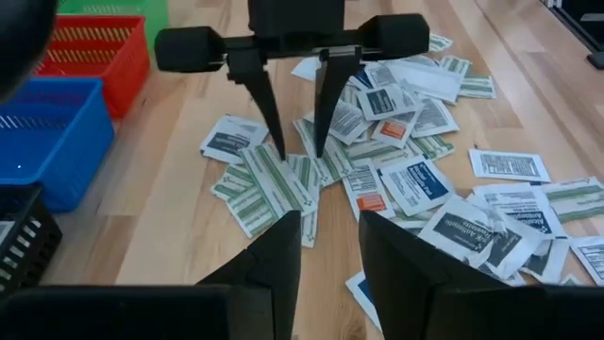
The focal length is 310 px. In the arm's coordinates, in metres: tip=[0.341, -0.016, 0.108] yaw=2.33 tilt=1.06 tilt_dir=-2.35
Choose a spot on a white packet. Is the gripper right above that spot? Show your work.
White packet: at (420, 188)
Where the gripper would land: (330, 319)
Error right in the picture ≈ 0.082 m
Error up in the picture ≈ 0.102 m
Picture right, in the arm's axes = (cos(yaw), sin(yaw)) = (cos(2.33), sin(2.33)) = (-0.688, 0.725)
Picture up, in the arm's axes = (-sin(yaw), cos(yaw)) = (-0.725, -0.688)
Move = error right * picture right + error up * picture up = 0.082 * (-0.688, 0.725) + 0.102 * (-0.725, -0.688) = (-0.130, -0.011) m
Goal = tip + move = (0.341, -0.016) + (-0.130, -0.011) = (0.211, -0.027) m
Length of the move = sqrt((-0.130)^2 + (-0.011)^2) = 0.130 m
Lined up (within 0.02 m)? 0.130 >= 0.02, so no
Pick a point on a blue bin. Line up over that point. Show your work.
Blue bin: at (55, 122)
Where the gripper would land: (330, 319)
Error right in the picture ≈ -0.261 m
Error up in the picture ≈ 0.173 m
Picture right, in the arm's axes = (cos(yaw), sin(yaw)) = (cos(2.33), sin(2.33)) = (-0.688, 0.725)
Picture up, in the arm's axes = (-sin(yaw), cos(yaw)) = (-0.725, -0.688)
Move = error right * picture right + error up * picture up = -0.261 * (-0.688, 0.725) + 0.173 * (-0.725, -0.688) = (0.054, -0.308) m
Goal = tip + move = (0.341, -0.016) + (0.054, -0.308) = (0.395, -0.324) m
Length of the move = sqrt(0.054^2 + (-0.308)^2) = 0.313 m
Already lined up (within 0.02 m)? 0.313 >= 0.02, so no
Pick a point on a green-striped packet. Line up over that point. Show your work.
Green-striped packet: at (236, 180)
Where the gripper would land: (330, 319)
Error right in the picture ≈ -0.076 m
Error up in the picture ≈ 0.111 m
Picture right, in the arm's axes = (cos(yaw), sin(yaw)) = (cos(2.33), sin(2.33)) = (-0.688, 0.725)
Picture up, in the arm's axes = (-sin(yaw), cos(yaw)) = (-0.725, -0.688)
Move = error right * picture right + error up * picture up = -0.076 * (-0.688, 0.725) + 0.111 * (-0.725, -0.688) = (-0.028, -0.131) m
Goal = tip + move = (0.341, -0.016) + (-0.028, -0.131) = (0.313, -0.147) m
Length of the move = sqrt((-0.028)^2 + (-0.131)^2) = 0.134 m
Already lined up (within 0.02 m)? 0.134 >= 0.02, so no
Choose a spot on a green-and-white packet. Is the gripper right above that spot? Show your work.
Green-and-white packet: at (576, 196)
Where the gripper would land: (330, 319)
Error right in the picture ≈ 0.210 m
Error up in the picture ≈ 0.093 m
Picture right, in the arm's axes = (cos(yaw), sin(yaw)) = (cos(2.33), sin(2.33)) = (-0.688, 0.725)
Picture up, in the arm's axes = (-sin(yaw), cos(yaw)) = (-0.725, -0.688)
Move = error right * picture right + error up * picture up = 0.210 * (-0.688, 0.725) + 0.093 * (-0.725, -0.688) = (-0.212, 0.088) m
Goal = tip + move = (0.341, -0.016) + (-0.212, 0.088) = (0.129, 0.072) m
Length of the move = sqrt((-0.212)^2 + 0.088^2) = 0.230 m
Lined up (within 0.02 m)? 0.230 >= 0.02, so no
